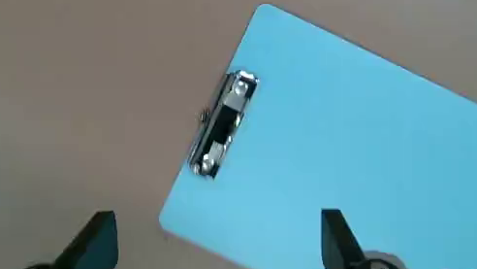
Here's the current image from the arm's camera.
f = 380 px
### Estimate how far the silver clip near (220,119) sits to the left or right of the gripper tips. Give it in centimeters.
Around 1.1 cm to the left.

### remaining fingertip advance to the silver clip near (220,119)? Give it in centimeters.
Still 17.4 cm.

